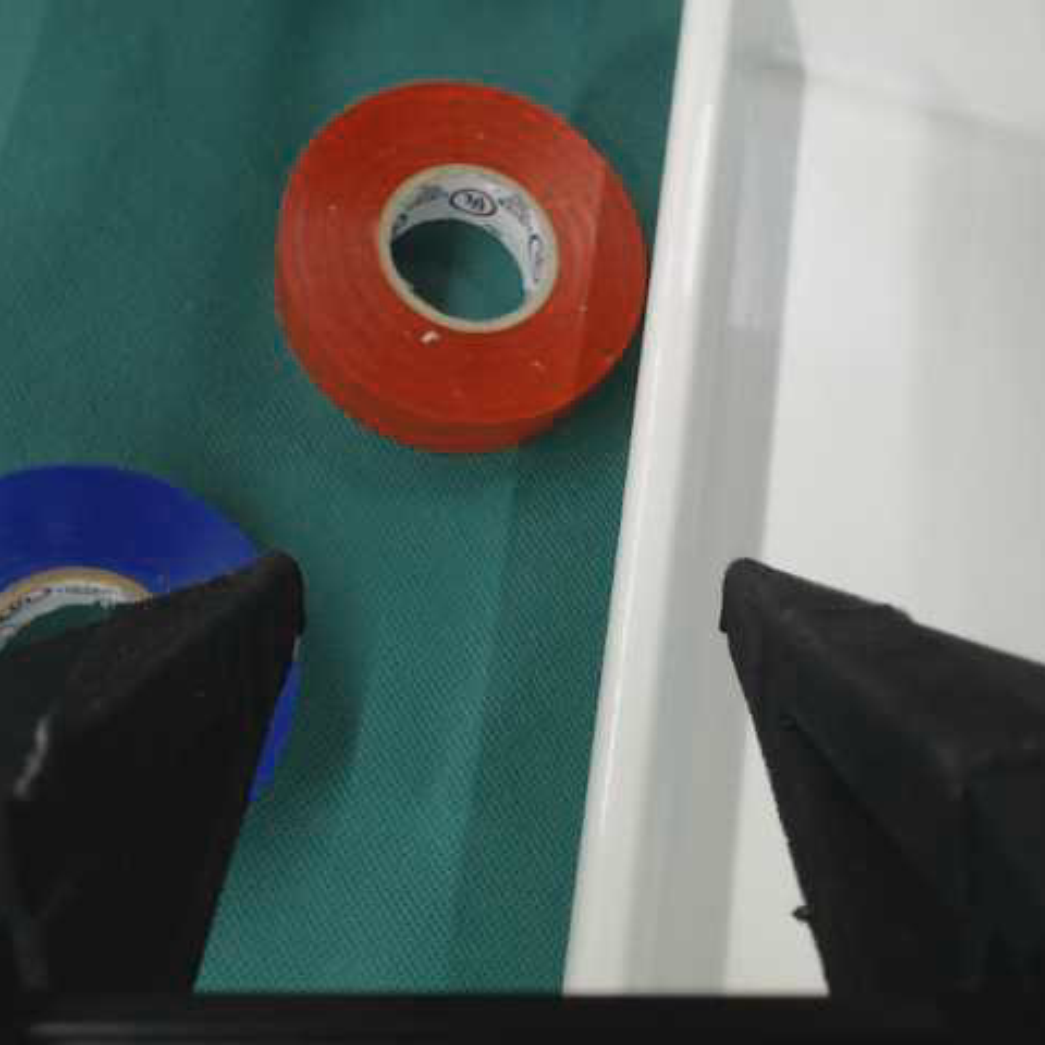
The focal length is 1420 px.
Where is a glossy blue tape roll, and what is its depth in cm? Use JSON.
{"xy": [33, 543], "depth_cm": 24.6}
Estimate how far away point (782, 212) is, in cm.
32.3
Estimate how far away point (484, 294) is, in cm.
30.0
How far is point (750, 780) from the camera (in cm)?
28.4
